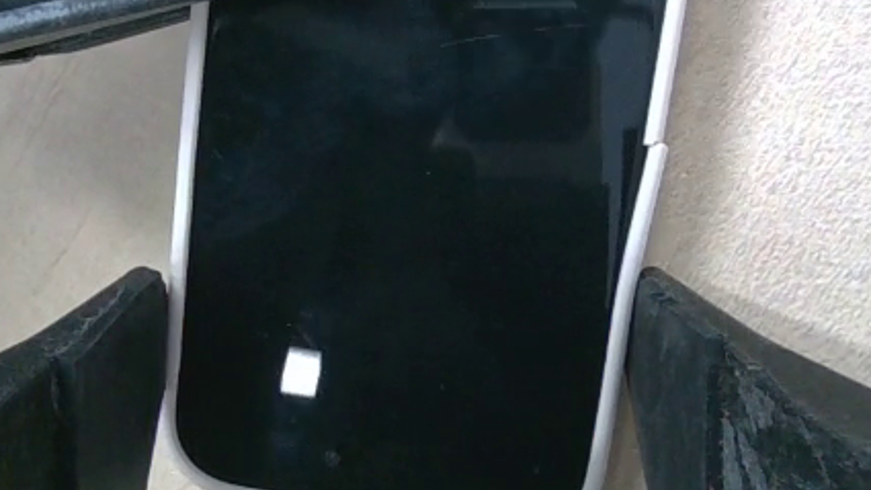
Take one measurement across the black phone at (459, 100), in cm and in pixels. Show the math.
True size ≈ 7.4 cm
Opposite edges: (188, 74), (661, 120)
Size in the image = √((661 - 188)² + (120 - 74)²) = 475 px
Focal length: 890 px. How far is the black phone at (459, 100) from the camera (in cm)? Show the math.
Distance from the camera = focal length · true size / size in the image = 890 · 7.4 / 475 = 13.9 cm
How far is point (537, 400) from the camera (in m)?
0.139
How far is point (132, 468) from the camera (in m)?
0.124
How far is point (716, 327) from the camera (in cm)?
11.3
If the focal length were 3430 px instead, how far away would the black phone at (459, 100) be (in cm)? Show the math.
Distance from the camera = focal length · true size / size in the image = 3430 · 7.4 / 475 = 53.4 cm
